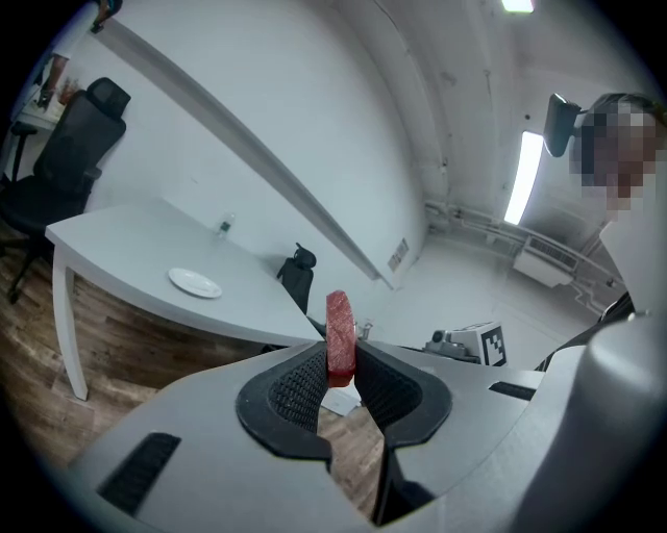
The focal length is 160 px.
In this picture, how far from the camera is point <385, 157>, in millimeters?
1560 millimeters
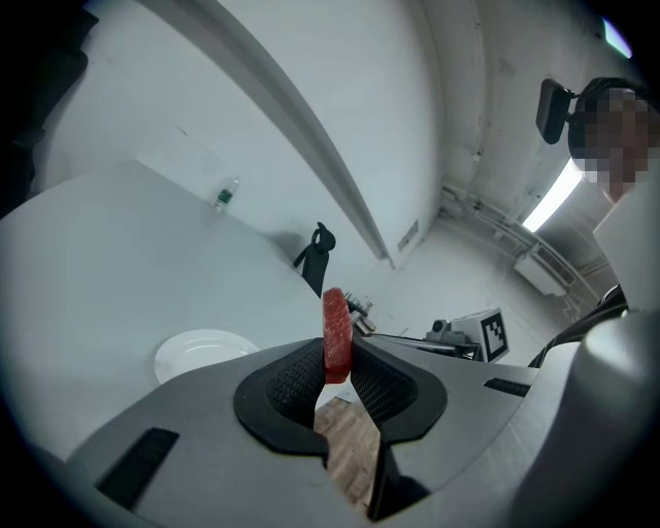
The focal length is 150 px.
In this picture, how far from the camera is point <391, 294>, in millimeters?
2828 millimeters
